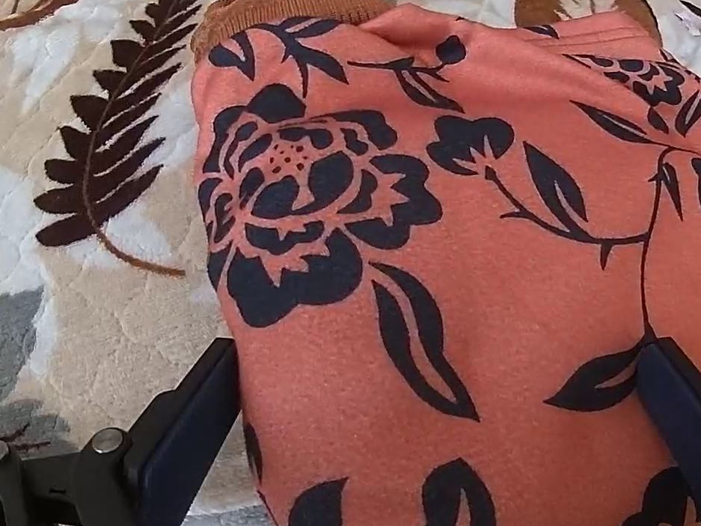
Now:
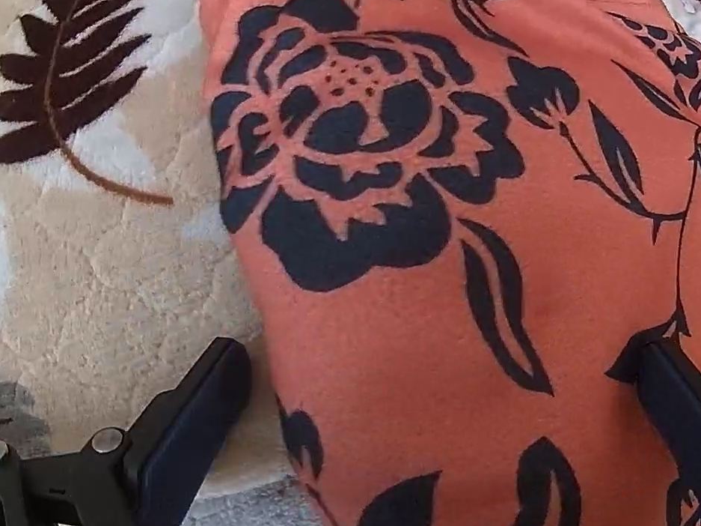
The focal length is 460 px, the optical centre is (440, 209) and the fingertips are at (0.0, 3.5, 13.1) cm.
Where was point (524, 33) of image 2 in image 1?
[475, 91]
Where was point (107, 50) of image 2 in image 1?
[131, 153]
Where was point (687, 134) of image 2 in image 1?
[652, 157]
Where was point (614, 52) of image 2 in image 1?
[575, 92]
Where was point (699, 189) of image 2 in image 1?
[666, 208]
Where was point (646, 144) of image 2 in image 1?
[595, 173]
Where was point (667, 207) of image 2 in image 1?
[621, 231]
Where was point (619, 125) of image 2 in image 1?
[560, 160]
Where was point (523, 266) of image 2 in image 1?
[440, 301]
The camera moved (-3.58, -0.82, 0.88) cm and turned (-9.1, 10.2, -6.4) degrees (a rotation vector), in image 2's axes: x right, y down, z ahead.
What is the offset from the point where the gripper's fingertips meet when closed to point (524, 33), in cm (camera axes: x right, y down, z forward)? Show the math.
Match in image 1: (475, 91)
Lens distortion: small
Without the rotation = (475, 91) rotated by (9.1, -10.2, 6.4) degrees = (410, 9)
Shift in x = 410 - 524 = -114 px
Pixels from centre = 410 - 440 = -30 px
Depth = (focal length * move right - pixels from centre * move ahead) / shift = (460 * (-3.58) - (-30) * 0.88) / (-114) = (-1646.8 - (-26.4)) / (-114) = -1620.4 / (-114) = 14.2 cm
Right of the camera ≈ 2.8 cm
Down from the camera ≈ -5.8 cm
Offset = (right, down, depth) - fingertips = (2.8, -5.8, 14.2) - (0.0, 3.5, 13.1) = (2.8, -9.3, 1.1) cm
If I closed now, would that point be between the fingertips? no
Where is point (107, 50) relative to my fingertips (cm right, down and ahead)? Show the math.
Match in image 1: (131, 153)
Lens distortion: significant, but it mostly cancels in the depth
Without the rotation = (131, 153) rotated by (9.1, -10.2, 6.4) degrees = (-9, 14)
Shift in x = -9 - 107 = -116 px
Pixels from centre = -9 - 440 = -449 px
Depth = (focal length * move right - pixels from centre * move ahead) / shift = (460 * (-3.58) - (-449) * 0.88) / (-116) = (-1646.8 - (-395.12)) / (-116) = -1251.68 / (-116) = 10.8 cm
Right of the camera ≈ -10.2 cm
Down from the camera ≈ -4.9 cm
Offset = (right, down, depth) - fingertips = (-10.2, -4.9, 10.8) - (0.0, 3.5, 13.1) = (-10.2, -8.4, -2.3) cm
If I closed now, would that point be between the fingertips? no
